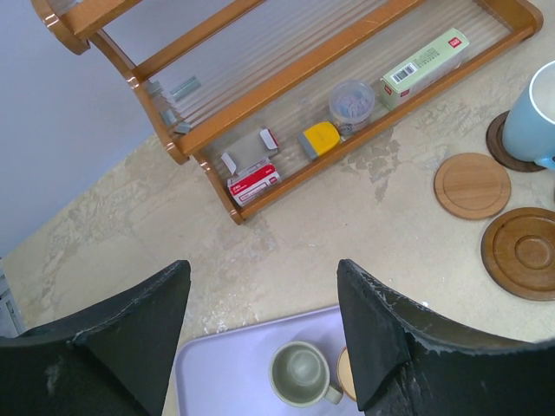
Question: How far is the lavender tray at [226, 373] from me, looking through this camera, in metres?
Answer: The depth is 0.430 metres.

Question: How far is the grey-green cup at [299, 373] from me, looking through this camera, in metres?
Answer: The depth is 0.405 metres.

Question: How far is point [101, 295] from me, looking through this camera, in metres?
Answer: The depth is 0.504 metres.

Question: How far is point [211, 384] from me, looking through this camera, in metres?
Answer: The depth is 0.430 metres.

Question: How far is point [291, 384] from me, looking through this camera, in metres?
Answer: The depth is 0.396 metres.

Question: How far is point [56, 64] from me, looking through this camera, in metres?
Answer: The depth is 0.407 metres.

